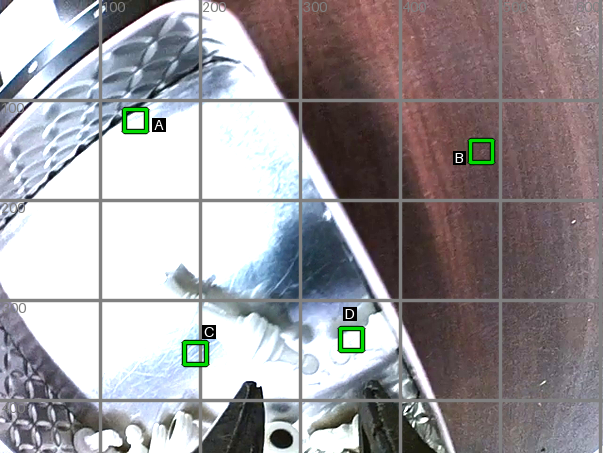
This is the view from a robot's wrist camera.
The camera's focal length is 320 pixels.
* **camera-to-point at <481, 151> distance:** 10.9 cm
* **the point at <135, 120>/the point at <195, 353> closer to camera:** the point at <135, 120>
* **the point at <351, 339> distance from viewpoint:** 11.9 cm
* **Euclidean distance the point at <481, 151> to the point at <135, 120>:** 12.7 cm
